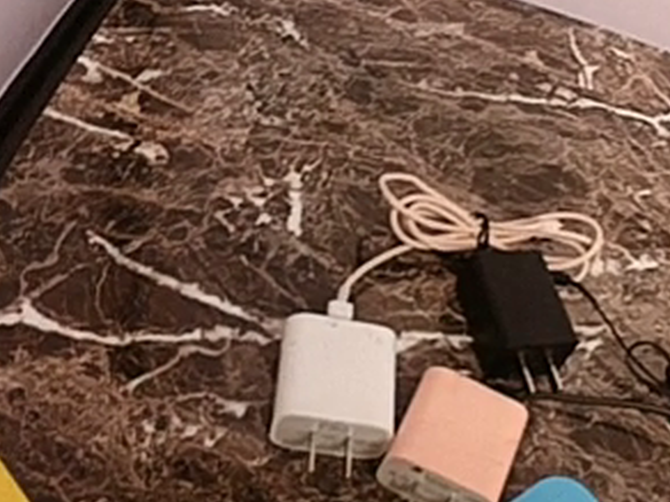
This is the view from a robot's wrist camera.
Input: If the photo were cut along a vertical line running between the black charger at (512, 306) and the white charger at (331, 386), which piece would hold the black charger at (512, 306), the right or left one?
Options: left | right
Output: right
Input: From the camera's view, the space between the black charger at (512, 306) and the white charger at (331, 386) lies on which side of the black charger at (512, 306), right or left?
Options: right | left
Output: left
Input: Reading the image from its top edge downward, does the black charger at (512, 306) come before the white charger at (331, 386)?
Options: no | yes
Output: yes
